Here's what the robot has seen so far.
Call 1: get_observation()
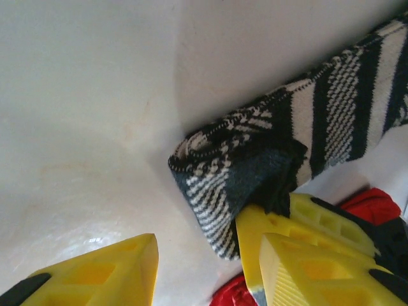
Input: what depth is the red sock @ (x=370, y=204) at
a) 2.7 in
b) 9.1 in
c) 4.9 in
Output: b
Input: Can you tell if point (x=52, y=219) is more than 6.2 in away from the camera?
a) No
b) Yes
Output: a
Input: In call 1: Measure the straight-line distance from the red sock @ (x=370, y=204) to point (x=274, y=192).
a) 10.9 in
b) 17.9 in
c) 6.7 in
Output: c
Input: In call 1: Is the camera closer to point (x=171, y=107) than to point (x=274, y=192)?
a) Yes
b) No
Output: a
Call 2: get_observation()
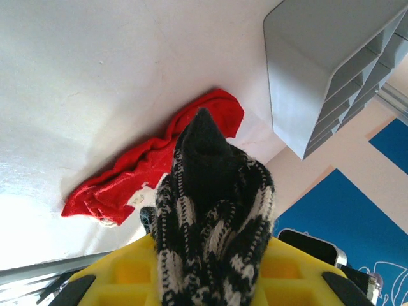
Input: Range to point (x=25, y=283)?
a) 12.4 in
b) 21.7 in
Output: a
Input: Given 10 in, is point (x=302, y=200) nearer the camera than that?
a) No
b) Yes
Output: a
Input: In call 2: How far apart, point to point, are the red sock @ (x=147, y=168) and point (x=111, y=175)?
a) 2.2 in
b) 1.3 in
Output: b
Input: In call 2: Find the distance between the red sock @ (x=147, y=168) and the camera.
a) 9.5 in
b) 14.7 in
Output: a
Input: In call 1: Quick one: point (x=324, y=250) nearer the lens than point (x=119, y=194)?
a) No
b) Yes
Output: b
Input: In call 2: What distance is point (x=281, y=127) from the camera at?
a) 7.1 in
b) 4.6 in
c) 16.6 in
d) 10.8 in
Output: c
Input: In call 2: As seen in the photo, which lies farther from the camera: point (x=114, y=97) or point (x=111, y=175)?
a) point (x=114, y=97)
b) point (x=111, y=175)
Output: b
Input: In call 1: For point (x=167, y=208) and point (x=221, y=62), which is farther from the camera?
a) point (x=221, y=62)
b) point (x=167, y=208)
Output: b
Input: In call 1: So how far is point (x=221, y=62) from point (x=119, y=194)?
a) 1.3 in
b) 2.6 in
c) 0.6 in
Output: b
